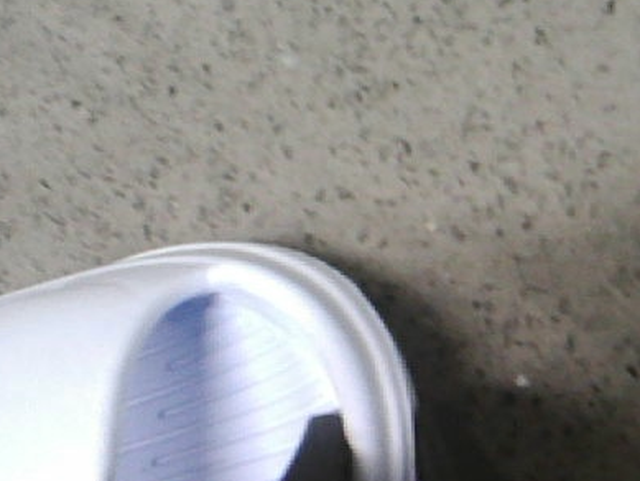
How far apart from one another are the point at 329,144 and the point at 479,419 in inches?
2.60

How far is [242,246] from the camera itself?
0.534ft

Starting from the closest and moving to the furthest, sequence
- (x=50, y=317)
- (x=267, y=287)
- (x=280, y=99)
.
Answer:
(x=267, y=287) < (x=50, y=317) < (x=280, y=99)

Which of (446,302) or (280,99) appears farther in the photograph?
(280,99)

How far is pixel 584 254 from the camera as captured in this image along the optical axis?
0.440 ft

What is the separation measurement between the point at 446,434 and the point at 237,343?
2.01 inches

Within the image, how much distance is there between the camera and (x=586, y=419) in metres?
0.125

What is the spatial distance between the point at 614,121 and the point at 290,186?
6.7cm

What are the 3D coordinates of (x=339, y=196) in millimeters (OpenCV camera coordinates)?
(4, -9, 163)

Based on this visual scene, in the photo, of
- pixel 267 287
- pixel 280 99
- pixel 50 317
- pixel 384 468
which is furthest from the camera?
pixel 280 99

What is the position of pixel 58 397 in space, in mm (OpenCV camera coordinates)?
(-45, 27, 144)

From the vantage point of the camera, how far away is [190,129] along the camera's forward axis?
191mm

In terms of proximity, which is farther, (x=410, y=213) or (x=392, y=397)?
(x=410, y=213)

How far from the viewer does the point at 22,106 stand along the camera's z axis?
224 mm

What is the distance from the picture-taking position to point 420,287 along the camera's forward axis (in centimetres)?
14.7

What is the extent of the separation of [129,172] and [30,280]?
0.118 ft

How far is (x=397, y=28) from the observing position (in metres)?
0.170

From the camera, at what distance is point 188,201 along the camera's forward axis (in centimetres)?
18.4

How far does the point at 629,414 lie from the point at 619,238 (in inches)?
1.15

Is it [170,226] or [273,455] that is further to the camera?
[170,226]

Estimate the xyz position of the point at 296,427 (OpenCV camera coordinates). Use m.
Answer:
(-0.004, 0.031, 0.135)

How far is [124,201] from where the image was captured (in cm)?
19.4
